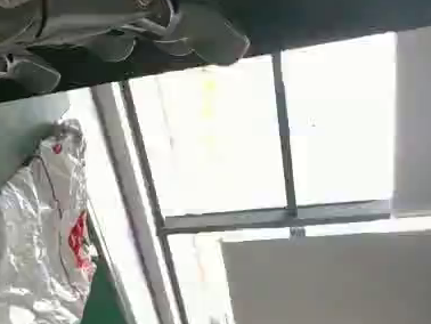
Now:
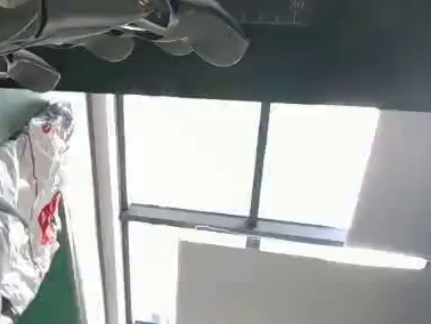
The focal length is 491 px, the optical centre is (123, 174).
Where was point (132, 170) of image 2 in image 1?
[158, 180]
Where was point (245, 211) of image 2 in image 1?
[282, 201]
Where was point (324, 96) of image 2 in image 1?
[323, 34]
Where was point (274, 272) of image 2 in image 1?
[324, 256]
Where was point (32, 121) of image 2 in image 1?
[42, 144]
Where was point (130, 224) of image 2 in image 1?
[169, 237]
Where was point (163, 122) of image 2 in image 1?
[181, 130]
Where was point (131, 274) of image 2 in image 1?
[181, 288]
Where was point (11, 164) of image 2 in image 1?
[29, 190]
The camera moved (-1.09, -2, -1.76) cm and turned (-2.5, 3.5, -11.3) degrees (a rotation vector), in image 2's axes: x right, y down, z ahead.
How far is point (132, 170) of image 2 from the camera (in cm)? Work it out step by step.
Same point in image 1: (158, 180)
Lens distortion: small
Without the rotation = (158, 180) rotated by (2.5, -3.5, 11.3) degrees = (128, 162)
Parallax in y = 162 - 170 = -8 px, too small to triangulate
Depth ≈ 314.8 cm
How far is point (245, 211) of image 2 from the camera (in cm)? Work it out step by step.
Same point in image 1: (282, 201)
Lens distortion: small
Without the rotation = (282, 201) rotated by (2.5, -3.5, 11.3) degrees = (243, 206)
Parallax in y = 206 - 211 = -5 px, too small to triangulate
Depth ≈ 298.4 cm
